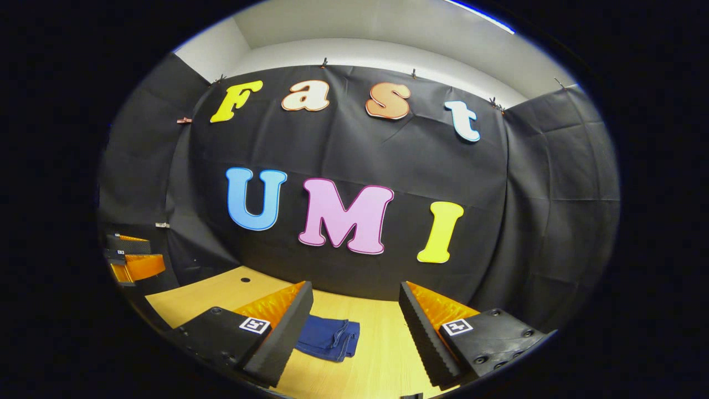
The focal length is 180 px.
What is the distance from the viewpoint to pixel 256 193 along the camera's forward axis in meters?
0.72

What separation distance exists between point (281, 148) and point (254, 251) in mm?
581

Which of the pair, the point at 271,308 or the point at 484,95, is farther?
the point at 484,95

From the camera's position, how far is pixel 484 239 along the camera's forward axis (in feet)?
2.32

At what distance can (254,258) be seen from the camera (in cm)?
77.6

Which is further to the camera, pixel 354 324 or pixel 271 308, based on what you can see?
pixel 354 324

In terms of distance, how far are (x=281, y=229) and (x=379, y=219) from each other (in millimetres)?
434

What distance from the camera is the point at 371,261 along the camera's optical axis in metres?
0.74

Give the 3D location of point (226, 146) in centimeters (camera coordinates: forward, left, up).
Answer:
(66.7, 63.7, 32.4)

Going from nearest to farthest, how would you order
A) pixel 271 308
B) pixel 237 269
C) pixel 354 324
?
pixel 271 308
pixel 354 324
pixel 237 269

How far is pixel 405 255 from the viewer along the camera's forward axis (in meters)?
0.72

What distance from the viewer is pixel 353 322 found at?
0.58 meters

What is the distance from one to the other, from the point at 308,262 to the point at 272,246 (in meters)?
0.19

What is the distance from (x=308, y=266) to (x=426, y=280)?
563 mm

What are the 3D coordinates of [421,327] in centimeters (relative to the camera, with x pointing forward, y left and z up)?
(6.8, -3.5, -7.4)

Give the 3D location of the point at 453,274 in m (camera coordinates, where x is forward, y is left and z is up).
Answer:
(0.713, -0.481, -0.389)

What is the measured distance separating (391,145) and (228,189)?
2.574 ft

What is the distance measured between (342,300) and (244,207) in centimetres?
68.5

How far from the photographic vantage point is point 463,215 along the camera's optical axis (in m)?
0.71

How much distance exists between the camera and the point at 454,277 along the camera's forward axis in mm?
714

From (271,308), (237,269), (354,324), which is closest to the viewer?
(271,308)

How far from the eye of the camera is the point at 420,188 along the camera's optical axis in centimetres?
71.6
